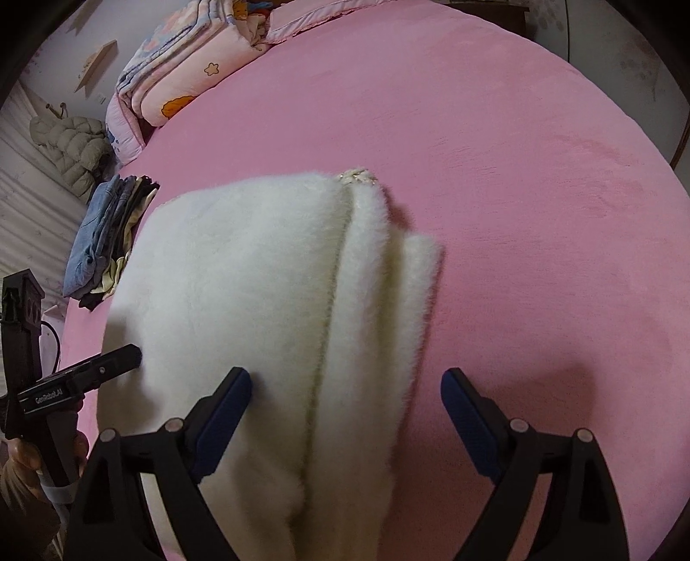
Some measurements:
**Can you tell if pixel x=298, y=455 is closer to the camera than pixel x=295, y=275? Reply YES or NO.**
YES

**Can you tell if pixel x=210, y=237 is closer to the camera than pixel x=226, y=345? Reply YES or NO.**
NO

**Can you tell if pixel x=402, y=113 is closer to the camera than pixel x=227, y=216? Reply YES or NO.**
NO

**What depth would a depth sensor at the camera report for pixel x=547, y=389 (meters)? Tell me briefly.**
Estimated at 0.098 m.

